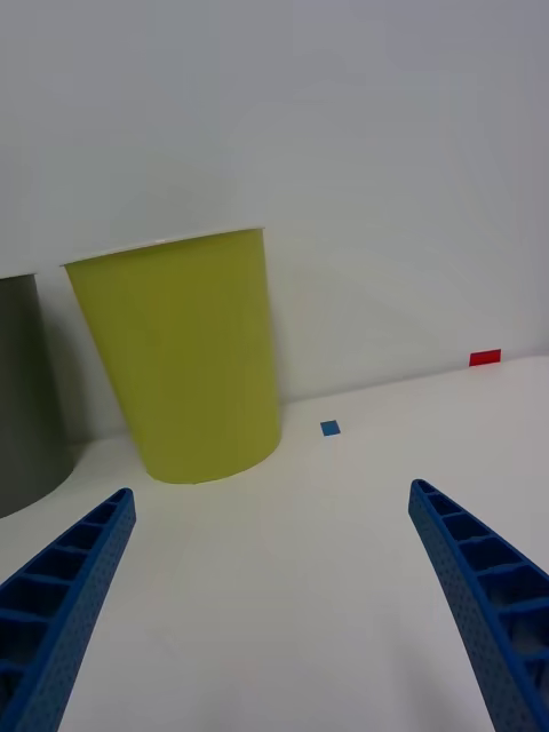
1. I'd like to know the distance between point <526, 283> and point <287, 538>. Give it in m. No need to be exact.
approx 0.49 m
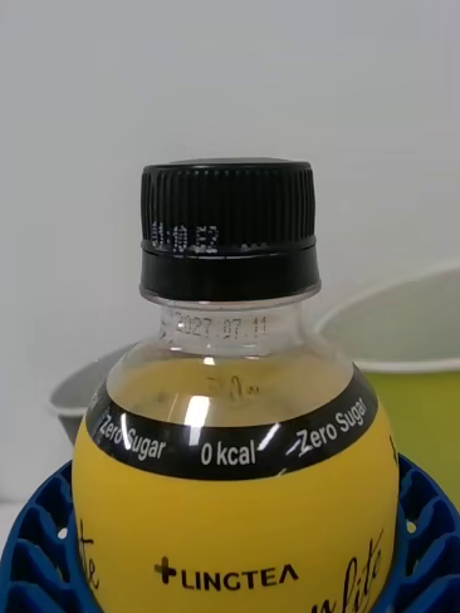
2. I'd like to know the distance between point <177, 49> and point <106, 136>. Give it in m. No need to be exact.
approx 0.12 m
